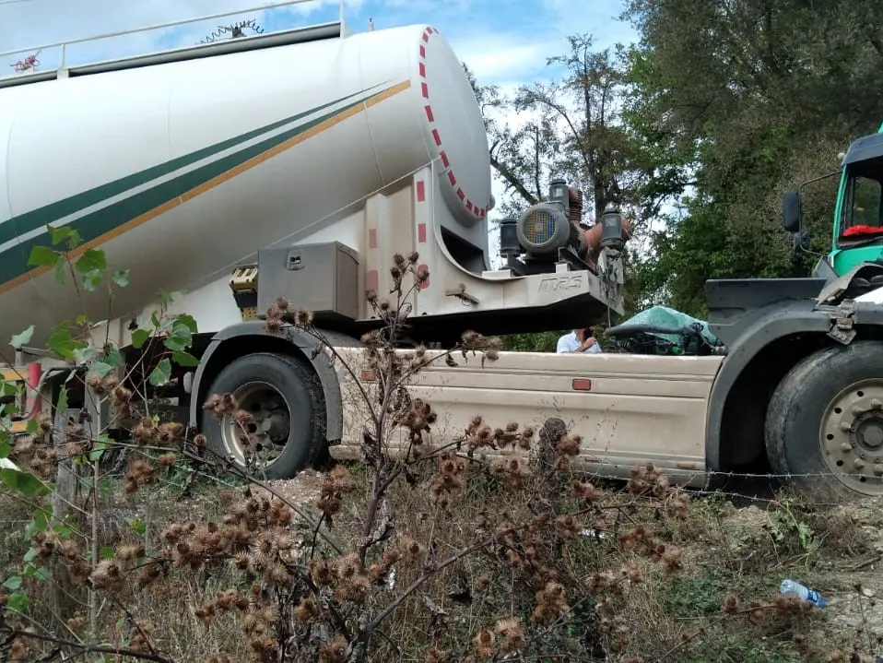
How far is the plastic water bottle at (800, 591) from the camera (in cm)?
375.2
